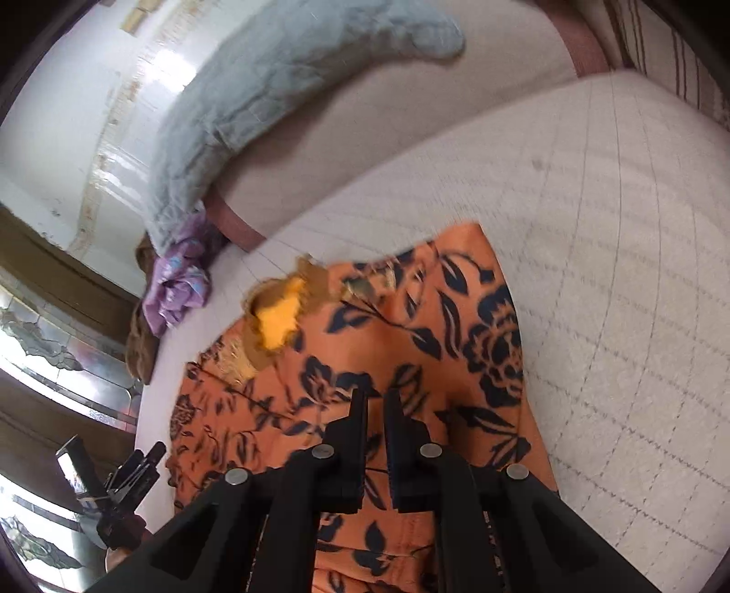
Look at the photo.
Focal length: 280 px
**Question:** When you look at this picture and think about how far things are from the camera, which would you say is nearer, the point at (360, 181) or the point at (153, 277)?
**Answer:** The point at (360, 181)

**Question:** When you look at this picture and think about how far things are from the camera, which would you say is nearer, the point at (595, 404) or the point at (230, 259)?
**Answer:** The point at (595, 404)

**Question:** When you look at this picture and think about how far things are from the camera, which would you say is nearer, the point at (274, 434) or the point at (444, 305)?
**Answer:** The point at (444, 305)

